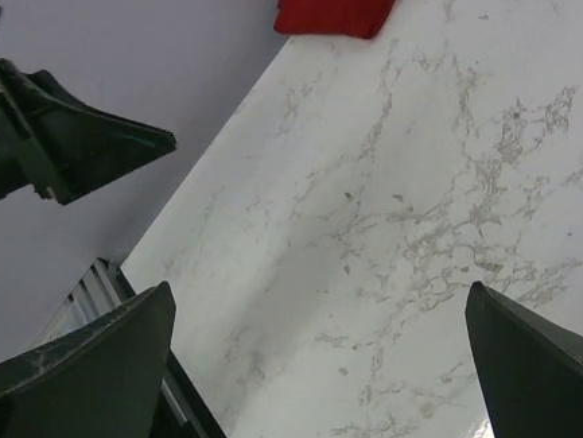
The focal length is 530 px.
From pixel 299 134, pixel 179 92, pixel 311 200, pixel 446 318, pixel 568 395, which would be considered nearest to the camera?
pixel 568 395

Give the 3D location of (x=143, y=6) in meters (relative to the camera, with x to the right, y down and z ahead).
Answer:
(-0.197, -0.285, 0.719)

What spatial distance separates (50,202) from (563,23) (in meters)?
0.69

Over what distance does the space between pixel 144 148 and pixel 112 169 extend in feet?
0.09

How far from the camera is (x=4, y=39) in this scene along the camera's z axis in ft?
2.15

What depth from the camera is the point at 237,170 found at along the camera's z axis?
729 millimetres

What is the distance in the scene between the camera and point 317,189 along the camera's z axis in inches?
24.44

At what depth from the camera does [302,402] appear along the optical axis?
20.21 inches

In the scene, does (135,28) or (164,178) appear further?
(164,178)

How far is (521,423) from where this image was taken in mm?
107

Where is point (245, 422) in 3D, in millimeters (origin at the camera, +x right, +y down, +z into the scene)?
(-47, 211, 545)

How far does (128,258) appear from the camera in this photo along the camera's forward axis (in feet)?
2.63

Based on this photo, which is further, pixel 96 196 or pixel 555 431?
pixel 96 196

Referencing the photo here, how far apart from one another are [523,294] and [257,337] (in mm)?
286

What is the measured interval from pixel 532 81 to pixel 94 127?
0.40 metres

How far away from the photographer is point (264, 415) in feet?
1.75

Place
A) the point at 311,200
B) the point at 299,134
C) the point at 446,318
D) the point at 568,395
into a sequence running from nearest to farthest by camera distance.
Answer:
the point at 568,395 → the point at 446,318 → the point at 311,200 → the point at 299,134

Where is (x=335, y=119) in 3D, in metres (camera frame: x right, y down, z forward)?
(0.056, -0.123, 0.652)

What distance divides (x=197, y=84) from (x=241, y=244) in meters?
0.29

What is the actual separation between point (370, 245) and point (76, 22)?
0.47m

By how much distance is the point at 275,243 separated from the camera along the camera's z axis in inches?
24.69

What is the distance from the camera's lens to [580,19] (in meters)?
0.50

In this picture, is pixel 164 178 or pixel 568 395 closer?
pixel 568 395
